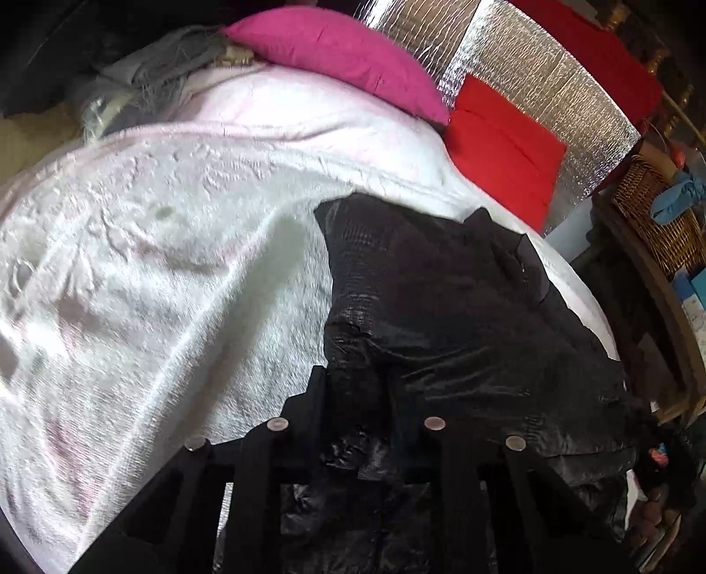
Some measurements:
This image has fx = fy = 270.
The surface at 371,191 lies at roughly 0.324m from the camera.
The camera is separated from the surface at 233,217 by 0.208m.
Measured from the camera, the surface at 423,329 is 0.157m away.
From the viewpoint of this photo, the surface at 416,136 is 0.391m away.
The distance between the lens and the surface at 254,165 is 0.266m.
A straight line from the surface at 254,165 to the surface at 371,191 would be 0.148m long.
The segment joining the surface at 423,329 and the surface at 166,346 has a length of 0.155m.
